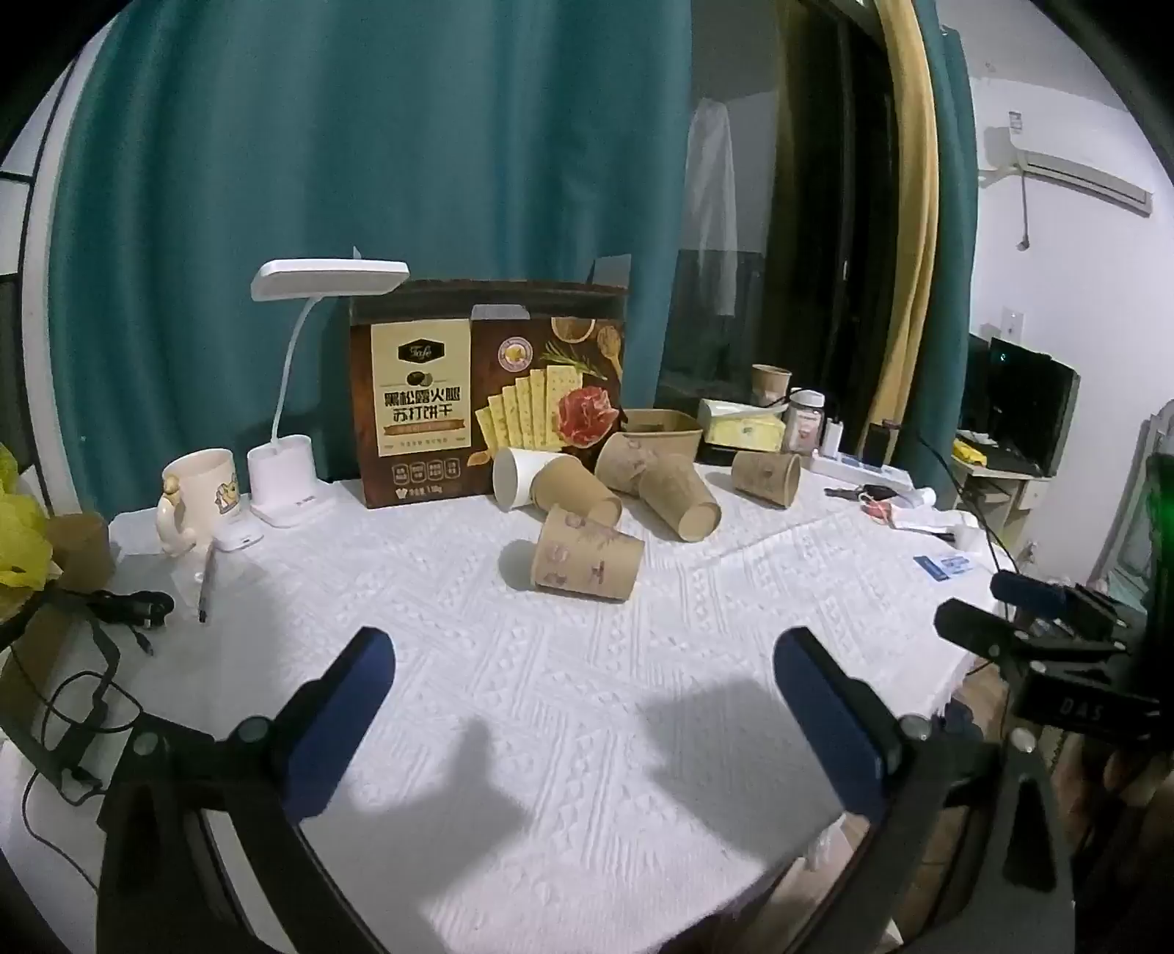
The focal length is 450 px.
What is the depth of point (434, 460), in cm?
50.2
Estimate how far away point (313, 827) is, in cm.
16.4
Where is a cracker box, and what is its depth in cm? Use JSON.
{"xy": [458, 369], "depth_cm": 46.9}
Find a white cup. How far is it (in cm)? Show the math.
Location: (515, 468)
Endpoints: (523, 505), (529, 450)
Apparent size = √((529 - 523)² + (505 - 450)²) = 55 px
Real size ≈ 6.1 cm
Depth = focal length × real size / apparent size = 450 × 6.1 / 55 = 49.9 cm
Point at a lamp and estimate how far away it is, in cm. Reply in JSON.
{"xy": [291, 494], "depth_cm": 45.7}
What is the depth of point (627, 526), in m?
0.50
